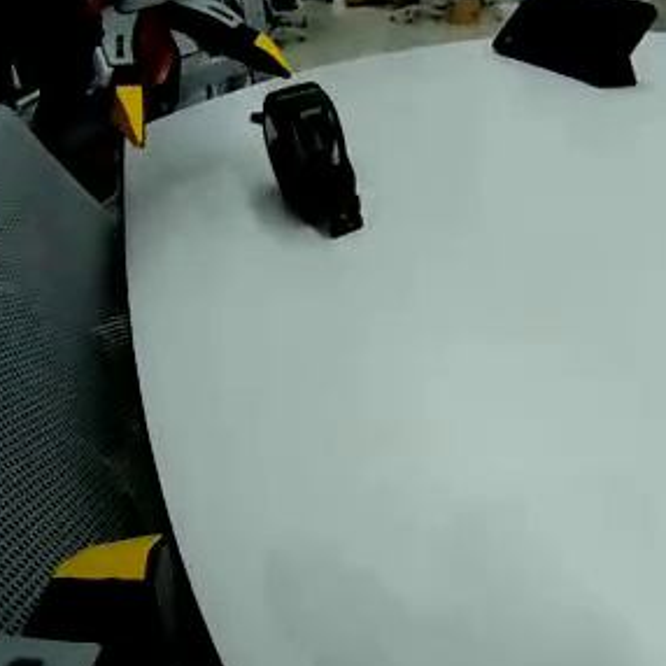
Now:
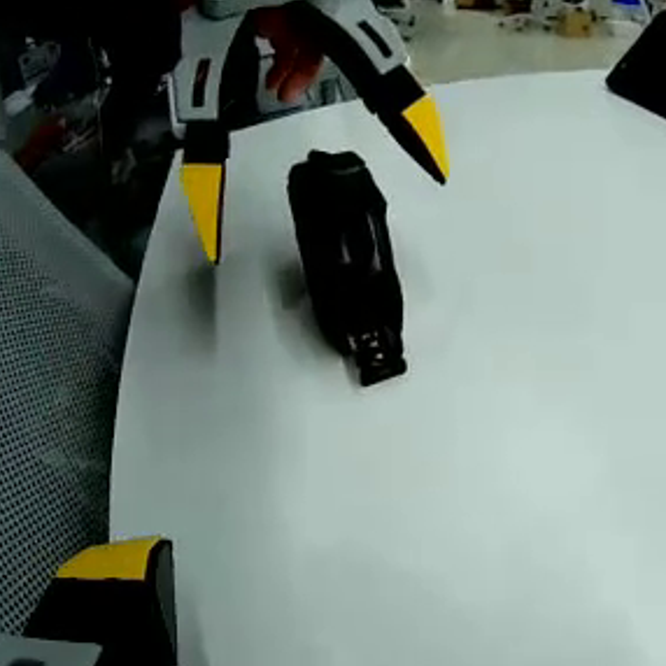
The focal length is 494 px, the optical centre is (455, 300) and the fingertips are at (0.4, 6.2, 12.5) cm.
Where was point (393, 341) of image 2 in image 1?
[353, 203]
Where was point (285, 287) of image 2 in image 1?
[259, 195]
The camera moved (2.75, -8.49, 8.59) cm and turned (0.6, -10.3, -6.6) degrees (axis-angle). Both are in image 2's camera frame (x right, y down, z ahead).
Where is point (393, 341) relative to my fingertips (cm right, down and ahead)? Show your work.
Same point in image 1: (353, 203)
Lens distortion: small
Without the rotation = (353, 203) rotated by (-0.6, 10.3, 6.6) degrees = (454, 204)
Parallax in y = 204 - 341 = -137 px
Pixels from centre = 204 - 300 = -96 px
Depth = (focal length * move down - pixels from centre * move ahead) / parallax = (494 * (-8.49) - (-96) * 8.59) / (-137) = (-4194.06 - (-824.64)) / (-137) = -3369.42 / (-137) = 24.6 cm
Right of the camera = (x - centre x) * depth / focal length = (393 - 455) * 24.6 / 494 = -3.1 cm
Down from the camera = (y - centre y) * depth / focal length = (341 - 300) * 24.6 / 494 = 2.0 cm
From the fingertips = (right, down, depth) - fingertips = (-3.1, 2.0, 24.6) - (0.4, 6.2, 12.5) = (-3.5, -4.2, 12.1) cm
Is that point where the fingertips would close? no
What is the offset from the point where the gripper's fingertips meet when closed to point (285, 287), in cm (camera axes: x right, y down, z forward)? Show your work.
Same point in image 1: (259, 195)
Lens distortion: too large to triangulate
Depth by eye ≈ 29.3 cm
Right of the camera ≈ -10.6 cm
Down from the camera ≈ -0.8 cm
From the fingertips = (right, down, depth) - fingertips = (-10.6, -0.8, 29.3) - (0.4, 6.2, 12.5) = (-11.0, -7.0, 16.8) cm
Is that point where the fingertips would close? no
